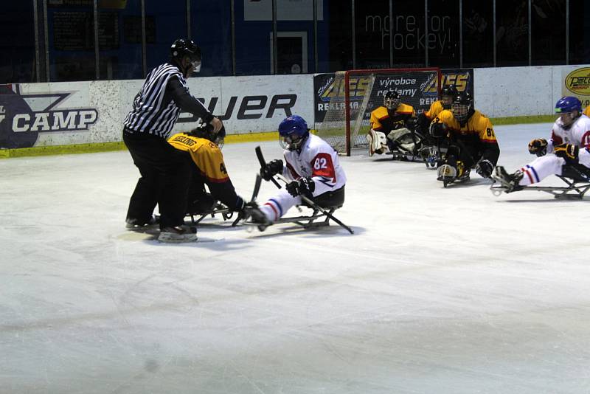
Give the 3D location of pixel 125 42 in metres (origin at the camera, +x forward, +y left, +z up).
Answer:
(32.34, 2.86, 2.60)

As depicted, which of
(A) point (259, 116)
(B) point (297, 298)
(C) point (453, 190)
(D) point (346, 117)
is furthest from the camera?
(A) point (259, 116)

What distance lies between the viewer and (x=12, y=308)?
9523 mm

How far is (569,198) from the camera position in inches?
672

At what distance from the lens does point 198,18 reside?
34312mm

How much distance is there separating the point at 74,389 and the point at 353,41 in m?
30.6

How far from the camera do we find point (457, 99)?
19.7m

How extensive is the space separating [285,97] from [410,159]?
27.1ft

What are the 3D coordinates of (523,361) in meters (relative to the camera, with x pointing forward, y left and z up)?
(7.46, -0.89, -0.64)

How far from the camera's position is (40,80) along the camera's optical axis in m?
30.1

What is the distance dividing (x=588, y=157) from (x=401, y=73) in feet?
40.2

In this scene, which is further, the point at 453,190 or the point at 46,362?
the point at 453,190

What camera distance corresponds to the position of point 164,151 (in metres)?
13.2

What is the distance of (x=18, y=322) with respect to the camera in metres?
8.94

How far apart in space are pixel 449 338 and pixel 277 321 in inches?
39.9

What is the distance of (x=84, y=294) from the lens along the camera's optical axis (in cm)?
1019

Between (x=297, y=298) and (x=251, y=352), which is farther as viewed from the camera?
(x=297, y=298)

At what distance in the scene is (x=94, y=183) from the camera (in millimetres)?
20859

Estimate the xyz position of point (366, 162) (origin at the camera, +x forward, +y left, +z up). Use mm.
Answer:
(25062, -927, 447)

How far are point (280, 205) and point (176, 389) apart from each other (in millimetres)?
6652

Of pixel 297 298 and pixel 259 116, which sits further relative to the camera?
pixel 259 116

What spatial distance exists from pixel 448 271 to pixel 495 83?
86.1 feet

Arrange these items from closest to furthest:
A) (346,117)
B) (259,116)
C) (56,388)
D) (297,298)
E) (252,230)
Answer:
(56,388) → (297,298) → (252,230) → (346,117) → (259,116)
